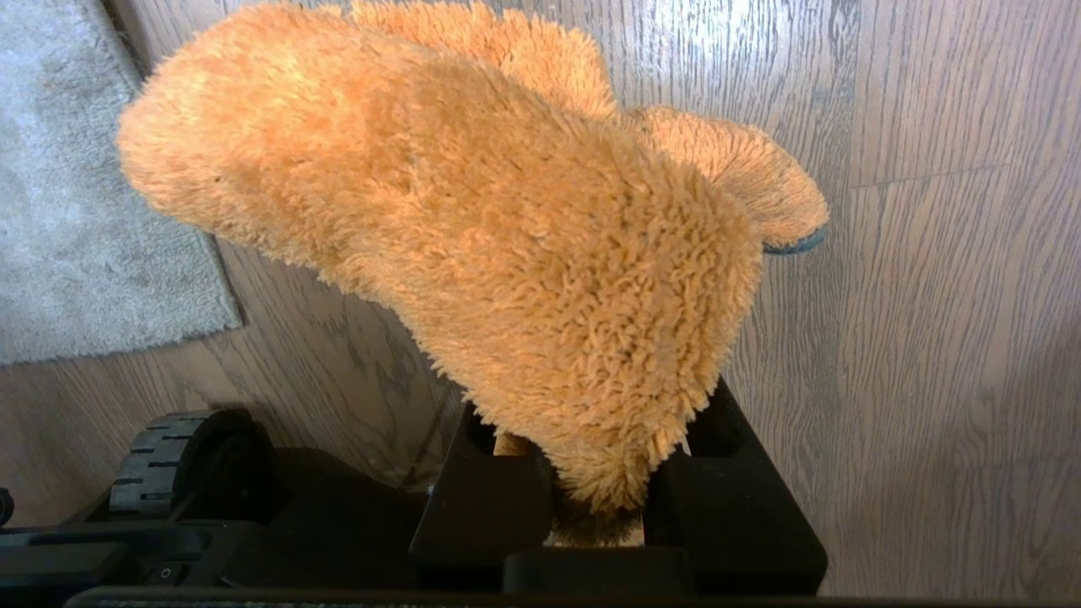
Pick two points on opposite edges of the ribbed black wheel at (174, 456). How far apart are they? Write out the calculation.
Physical size: about 6.5 cm
Opposite edges: (147, 426), (198, 483)
Size in pixels = sqrt((198 - 147)^2 + (483 - 426)^2) = 76 px
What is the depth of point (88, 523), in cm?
40.2
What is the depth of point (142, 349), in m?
0.506
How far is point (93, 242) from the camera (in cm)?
43.9
